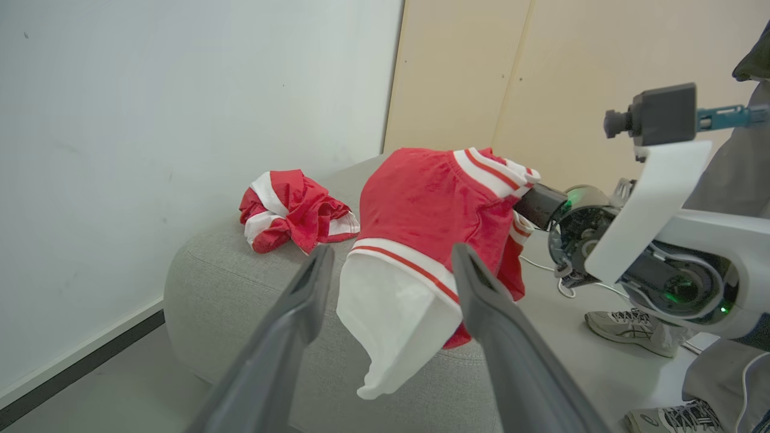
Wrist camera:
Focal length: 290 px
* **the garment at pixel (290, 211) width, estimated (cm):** 17.0
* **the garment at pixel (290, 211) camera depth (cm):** 43.5
